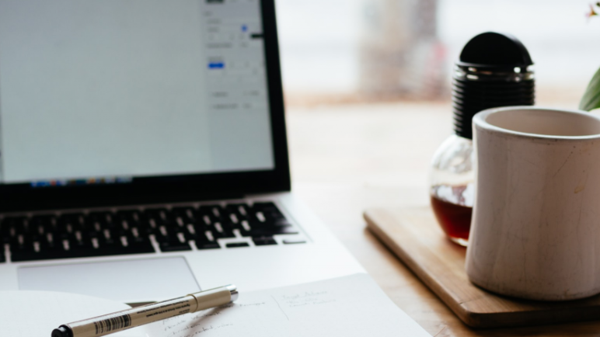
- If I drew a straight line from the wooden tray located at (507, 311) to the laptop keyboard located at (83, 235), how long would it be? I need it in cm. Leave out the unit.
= 28.8
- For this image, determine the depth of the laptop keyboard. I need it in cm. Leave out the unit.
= 72.6
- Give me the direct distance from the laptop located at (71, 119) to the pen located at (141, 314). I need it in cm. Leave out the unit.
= 25.3
